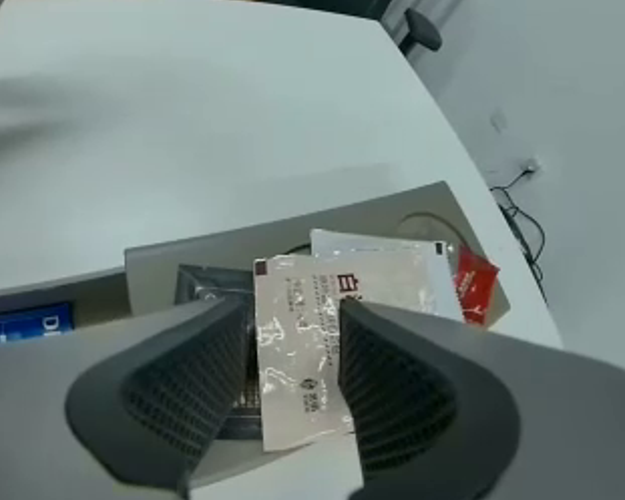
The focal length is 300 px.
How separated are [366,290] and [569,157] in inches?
58.16

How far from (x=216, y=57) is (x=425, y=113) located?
295 millimetres

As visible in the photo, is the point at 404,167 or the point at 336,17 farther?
the point at 336,17

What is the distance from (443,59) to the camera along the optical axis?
1.454 m

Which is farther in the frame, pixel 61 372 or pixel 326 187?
pixel 326 187

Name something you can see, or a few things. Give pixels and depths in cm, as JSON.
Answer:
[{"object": "white packet", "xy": [390, 272], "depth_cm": 18.6}, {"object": "red packet", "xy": [477, 288], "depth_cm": 21.0}, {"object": "silvery packet", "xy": [302, 374], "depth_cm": 14.5}, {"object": "dark packet", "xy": [199, 288], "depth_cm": 15.1}]

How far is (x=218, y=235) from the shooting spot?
164 mm

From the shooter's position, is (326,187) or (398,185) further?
(398,185)

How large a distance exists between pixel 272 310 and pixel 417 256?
10.1cm

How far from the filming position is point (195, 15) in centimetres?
29.2

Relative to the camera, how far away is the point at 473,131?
4.827ft

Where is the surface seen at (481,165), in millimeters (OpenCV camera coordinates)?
(927, -411, 1499)

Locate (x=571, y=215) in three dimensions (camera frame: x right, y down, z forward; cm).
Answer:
(116.4, -7.4, 115.9)

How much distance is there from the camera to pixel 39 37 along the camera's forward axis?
0.661 ft

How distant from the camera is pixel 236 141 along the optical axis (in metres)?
0.262

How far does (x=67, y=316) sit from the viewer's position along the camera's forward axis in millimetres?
161

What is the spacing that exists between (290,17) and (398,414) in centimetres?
47.7

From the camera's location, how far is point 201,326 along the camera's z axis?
0.321 ft
